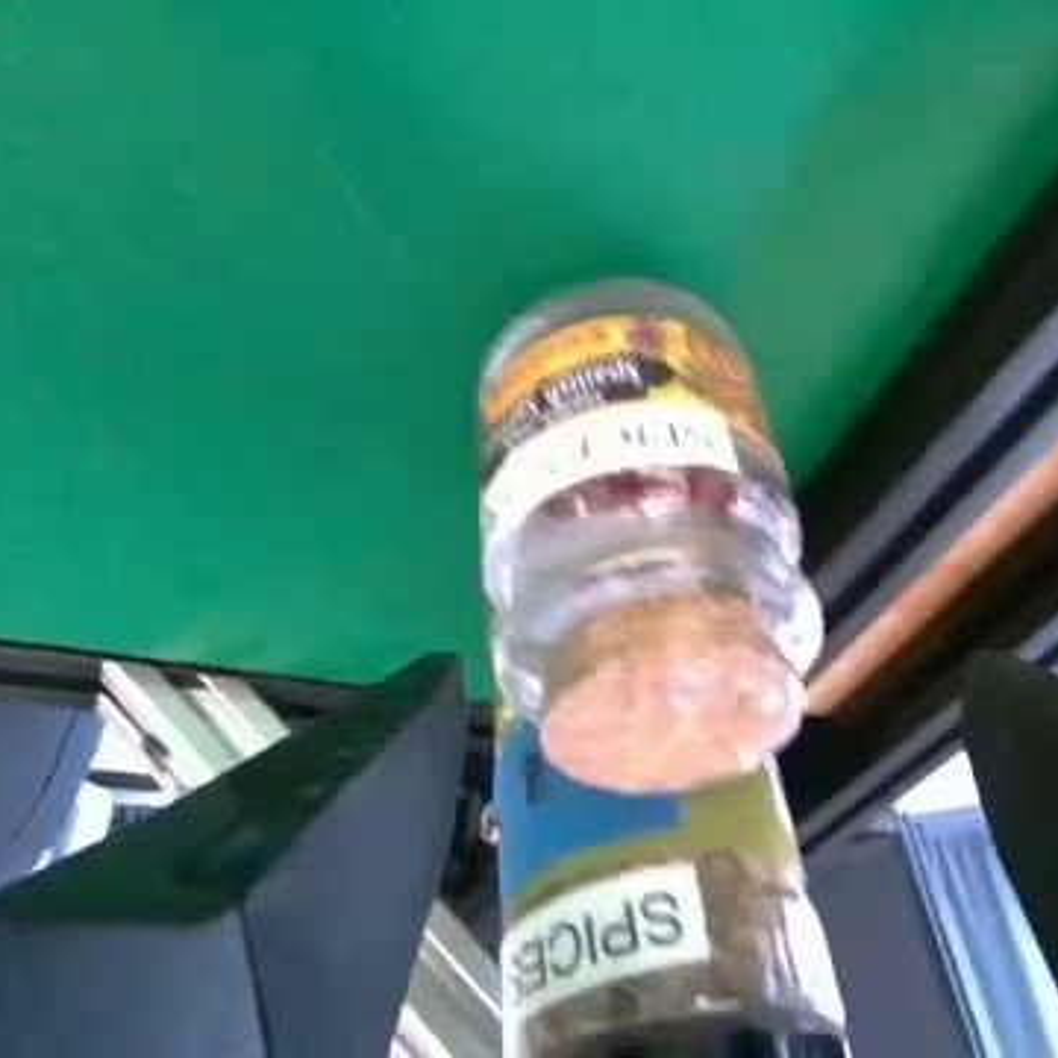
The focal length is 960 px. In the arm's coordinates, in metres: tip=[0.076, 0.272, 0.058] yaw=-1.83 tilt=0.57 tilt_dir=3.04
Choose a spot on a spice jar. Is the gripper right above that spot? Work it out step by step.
Spice jar: at (653, 601)
Spot straight below the gripper: (732, 685)
Gap right in the picture: about -0.009 m
Gap up in the picture: about 0.011 m
Picture right, in the arm's axes = (cos(yaw), sin(yaw)) = (cos(-1.83), sin(-1.83)) = (-0.256, -0.967)
Picture up, in the arm's axes = (-sin(yaw), cos(yaw)) = (0.967, -0.256)
Move = gap right * picture right + gap up * picture up = -0.009 * (-0.256, -0.967) + 0.011 * (0.967, -0.256) = (0.013, 0.006) m
Goal = tip + move = (0.076, 0.272) + (0.013, 0.006) = (0.089, 0.278) m
Distance to move = sqrt(0.013^2 + 0.006^2) = 0.014 m
Lined up (within 0.02 m)? 0.014 < 0.02, so yes
